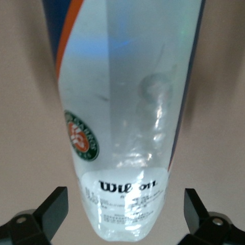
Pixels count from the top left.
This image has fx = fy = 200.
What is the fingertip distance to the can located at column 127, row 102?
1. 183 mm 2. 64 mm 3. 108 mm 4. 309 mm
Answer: 3
